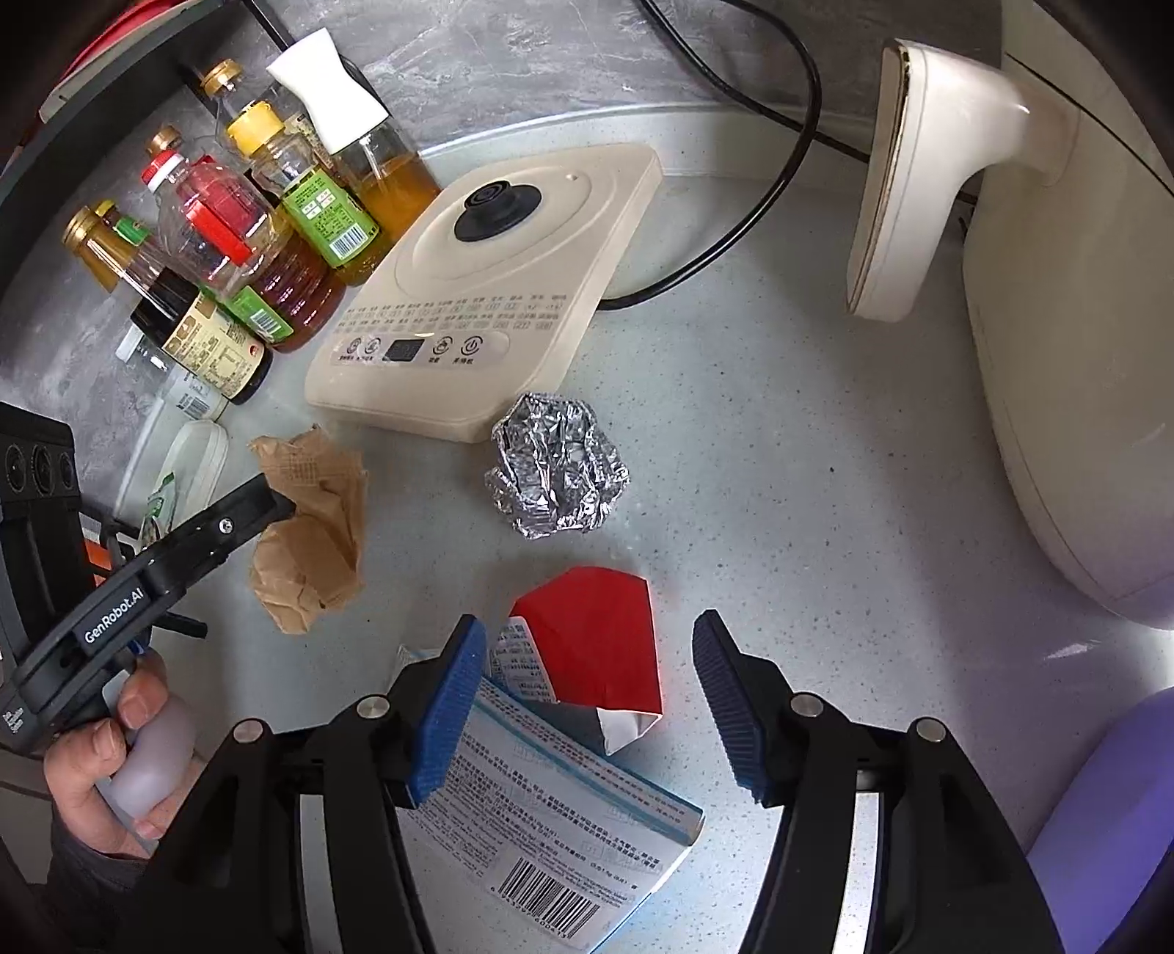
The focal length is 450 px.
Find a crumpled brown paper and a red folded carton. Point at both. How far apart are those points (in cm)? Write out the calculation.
Crumpled brown paper: pixel (312, 529), depth: about 13.0 cm
Red folded carton: pixel (599, 654), depth: about 12.2 cm
Difference in the image plane: about 10.0 cm
Depth difference = 13.0 - 12.2 = 0.8 cm
Straight-line distance = sqrt(difference in the image plane^2 + depth difference^2) = sqrt(10.0^2 + 0.8^2) = 10.0 cm
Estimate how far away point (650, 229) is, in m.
0.22
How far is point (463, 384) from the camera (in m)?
0.17
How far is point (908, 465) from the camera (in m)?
0.14
